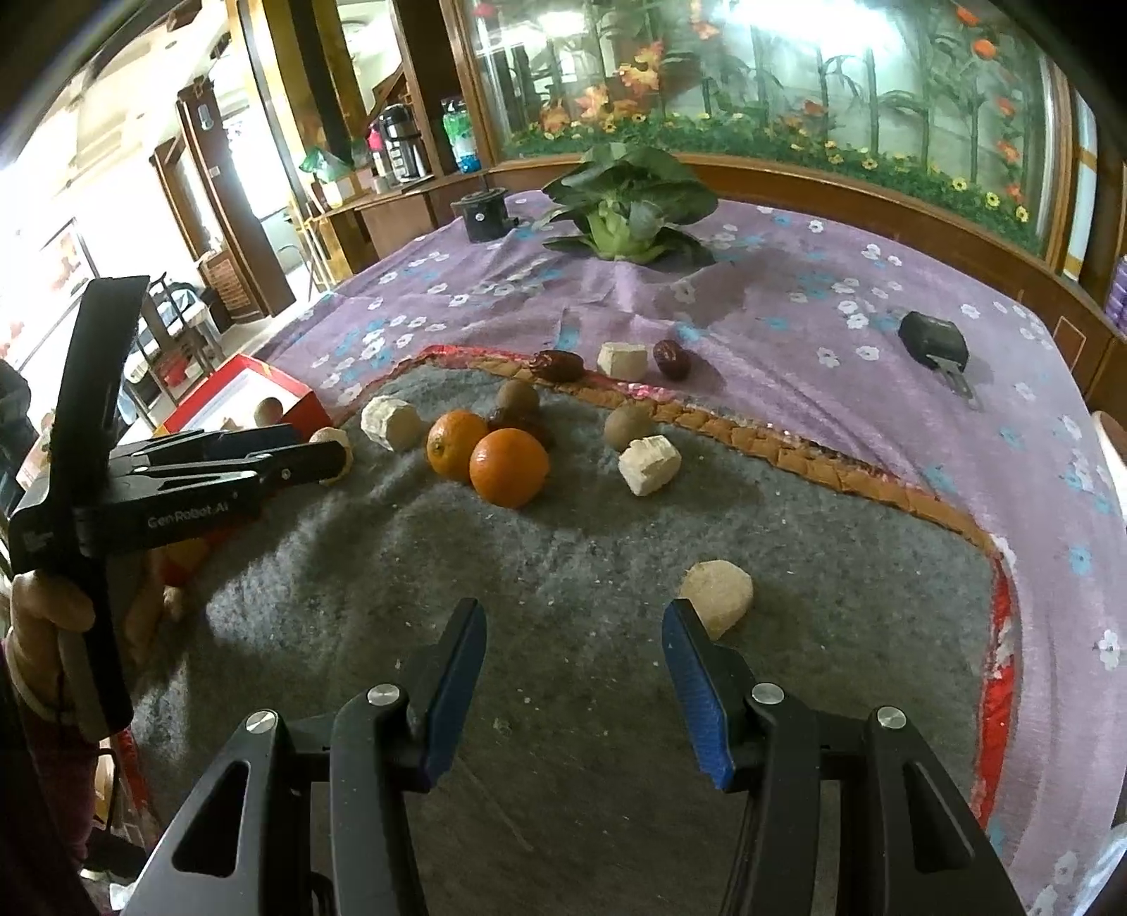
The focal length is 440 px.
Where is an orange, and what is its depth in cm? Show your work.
Position in the image: (511, 462)
Edge pixels: (493, 504), (523, 430)
Apparent size = sqrt((523 - 493)**2 + (504 - 430)**2) = 80 px
Real size ~ 3.3 cm
Depth = focal length * real size / apparent size = 440 * 3.3 / 80 = 18.1 cm
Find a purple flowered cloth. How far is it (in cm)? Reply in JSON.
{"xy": [788, 325], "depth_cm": 26.4}
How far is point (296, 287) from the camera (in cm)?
299.0
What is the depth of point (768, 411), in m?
0.21
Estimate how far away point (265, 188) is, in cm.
252.1
